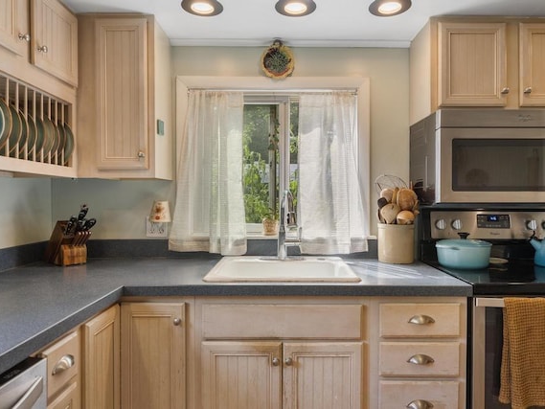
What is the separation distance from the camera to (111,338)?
147 centimetres

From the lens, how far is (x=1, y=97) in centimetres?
156

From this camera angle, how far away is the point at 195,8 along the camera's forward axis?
68.7 inches

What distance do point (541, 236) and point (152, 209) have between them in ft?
6.91

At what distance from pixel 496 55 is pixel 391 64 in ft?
1.77

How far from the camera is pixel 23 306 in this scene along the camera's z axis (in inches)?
49.4

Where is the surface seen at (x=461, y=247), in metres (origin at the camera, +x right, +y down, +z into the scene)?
(0.89, 0.20, 1.76)

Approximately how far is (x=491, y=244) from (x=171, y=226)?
1692 mm

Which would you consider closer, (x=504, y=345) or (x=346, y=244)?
(x=504, y=345)

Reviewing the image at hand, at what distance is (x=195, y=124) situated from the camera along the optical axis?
214cm

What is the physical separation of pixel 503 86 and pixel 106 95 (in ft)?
6.24

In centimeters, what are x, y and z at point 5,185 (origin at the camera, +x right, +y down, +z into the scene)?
(-124, -9, 181)

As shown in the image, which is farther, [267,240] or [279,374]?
[267,240]

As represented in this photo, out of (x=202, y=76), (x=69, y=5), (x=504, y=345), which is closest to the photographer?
(x=504, y=345)

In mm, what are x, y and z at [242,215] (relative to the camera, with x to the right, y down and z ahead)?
(-163, 64, 2110)

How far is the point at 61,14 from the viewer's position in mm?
1709

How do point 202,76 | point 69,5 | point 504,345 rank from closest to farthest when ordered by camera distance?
1. point 504,345
2. point 69,5
3. point 202,76

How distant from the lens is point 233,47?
217 cm

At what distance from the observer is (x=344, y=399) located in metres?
1.53

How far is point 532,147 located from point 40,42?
217cm

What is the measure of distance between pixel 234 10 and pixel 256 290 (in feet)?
4.24

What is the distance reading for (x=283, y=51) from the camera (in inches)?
82.6

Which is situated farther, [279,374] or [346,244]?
[346,244]
